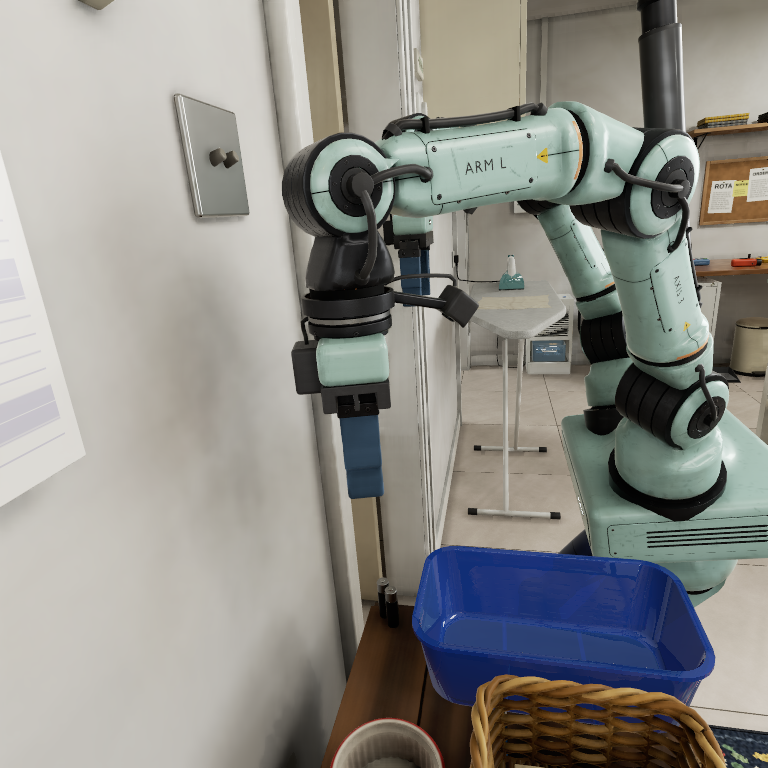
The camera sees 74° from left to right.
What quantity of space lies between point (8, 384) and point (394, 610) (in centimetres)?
48.1

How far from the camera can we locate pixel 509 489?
2.388 meters

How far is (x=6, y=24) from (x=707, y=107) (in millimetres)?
4263

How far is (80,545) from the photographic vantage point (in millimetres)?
294

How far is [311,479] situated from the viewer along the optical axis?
65.9cm

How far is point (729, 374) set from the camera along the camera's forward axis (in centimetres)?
363.8

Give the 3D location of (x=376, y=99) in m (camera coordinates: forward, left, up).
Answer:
(1.289, 0.019, 0.715)

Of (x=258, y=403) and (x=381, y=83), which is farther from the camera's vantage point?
(x=381, y=83)

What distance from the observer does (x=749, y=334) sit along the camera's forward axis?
3508mm

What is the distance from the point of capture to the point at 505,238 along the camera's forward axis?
392.7 cm

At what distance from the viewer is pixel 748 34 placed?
3242 millimetres

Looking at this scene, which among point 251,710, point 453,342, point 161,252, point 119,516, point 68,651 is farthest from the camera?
point 453,342

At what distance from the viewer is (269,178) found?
1.768ft

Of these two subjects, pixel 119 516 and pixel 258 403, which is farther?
pixel 258 403

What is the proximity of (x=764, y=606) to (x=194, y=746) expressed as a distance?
73.30 inches

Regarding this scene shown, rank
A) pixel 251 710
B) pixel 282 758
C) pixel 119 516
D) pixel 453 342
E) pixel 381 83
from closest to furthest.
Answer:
pixel 119 516 < pixel 251 710 < pixel 282 758 < pixel 381 83 < pixel 453 342

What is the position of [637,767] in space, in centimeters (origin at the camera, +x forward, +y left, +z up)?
(41.6, -20.6, -31.1)

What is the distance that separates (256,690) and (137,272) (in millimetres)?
415

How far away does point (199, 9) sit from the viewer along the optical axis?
0.412 m

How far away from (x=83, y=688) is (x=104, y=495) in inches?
4.29

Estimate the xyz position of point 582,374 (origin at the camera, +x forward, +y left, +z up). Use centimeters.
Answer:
(387.4, -150.0, 7.2)

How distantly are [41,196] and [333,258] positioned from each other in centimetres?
16.5

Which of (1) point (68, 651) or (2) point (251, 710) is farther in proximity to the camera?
(2) point (251, 710)
